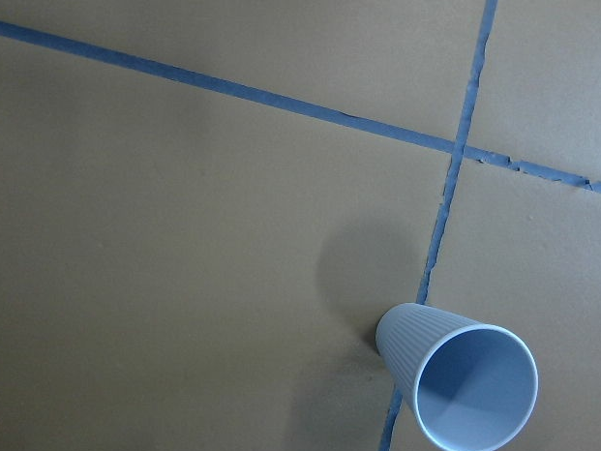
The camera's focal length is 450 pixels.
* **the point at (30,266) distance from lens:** 323 mm.
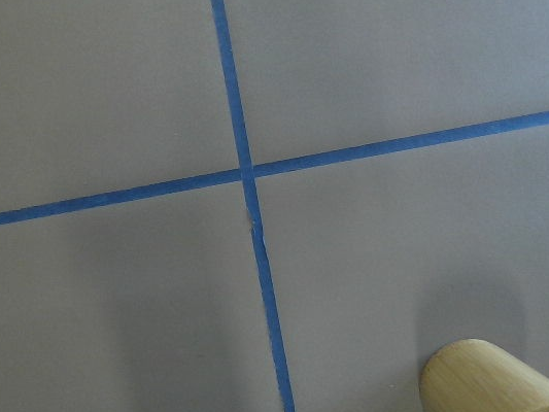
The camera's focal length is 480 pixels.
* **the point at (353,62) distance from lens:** 386 mm.
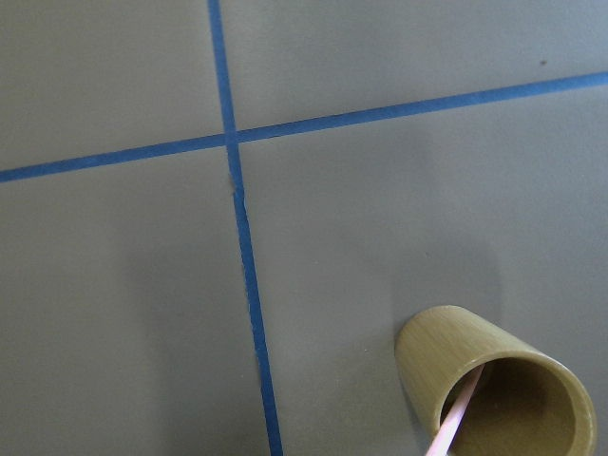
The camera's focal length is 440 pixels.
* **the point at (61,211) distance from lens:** 371 mm.
